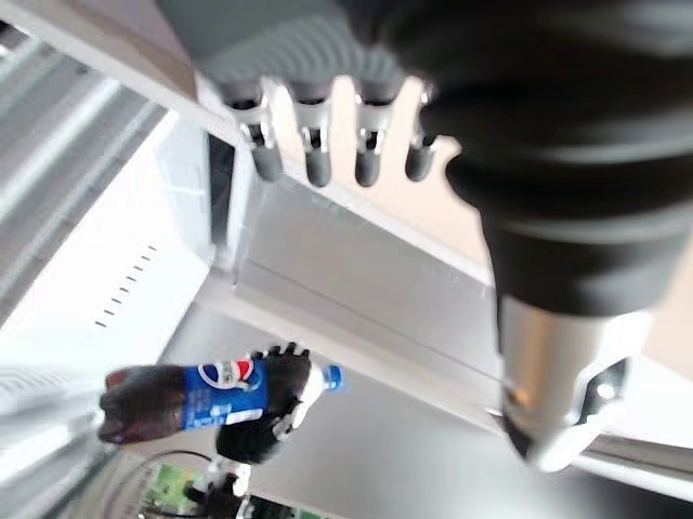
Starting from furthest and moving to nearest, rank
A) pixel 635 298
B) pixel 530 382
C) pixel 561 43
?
pixel 530 382, pixel 635 298, pixel 561 43

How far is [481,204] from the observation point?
69 mm

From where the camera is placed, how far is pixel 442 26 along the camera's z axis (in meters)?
0.053

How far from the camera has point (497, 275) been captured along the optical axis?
0.083m

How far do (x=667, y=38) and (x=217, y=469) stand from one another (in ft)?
1.425

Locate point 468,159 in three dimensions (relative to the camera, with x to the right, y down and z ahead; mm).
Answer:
(23, -24, 68)

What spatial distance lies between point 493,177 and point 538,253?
0.018m

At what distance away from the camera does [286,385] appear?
35.8 centimetres

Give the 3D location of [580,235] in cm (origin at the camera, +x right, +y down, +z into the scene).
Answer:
(3.9, -0.8, 5.9)

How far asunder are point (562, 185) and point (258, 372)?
1.140 feet

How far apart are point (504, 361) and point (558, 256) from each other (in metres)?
0.046

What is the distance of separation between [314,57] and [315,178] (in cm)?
9.8

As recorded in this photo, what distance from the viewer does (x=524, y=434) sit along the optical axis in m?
0.111

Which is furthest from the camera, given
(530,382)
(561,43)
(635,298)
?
(530,382)

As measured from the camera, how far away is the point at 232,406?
33.7cm

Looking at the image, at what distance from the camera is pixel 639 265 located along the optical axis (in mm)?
63

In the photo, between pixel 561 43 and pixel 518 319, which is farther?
pixel 518 319

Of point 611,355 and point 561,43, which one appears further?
point 611,355

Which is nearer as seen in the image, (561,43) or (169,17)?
(561,43)

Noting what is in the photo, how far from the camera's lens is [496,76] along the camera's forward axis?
0.176 feet

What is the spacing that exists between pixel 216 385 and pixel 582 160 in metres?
0.351

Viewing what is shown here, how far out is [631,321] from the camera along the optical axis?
0.239 feet

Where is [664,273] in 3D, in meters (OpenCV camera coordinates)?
(0.060, -0.001, 0.066)
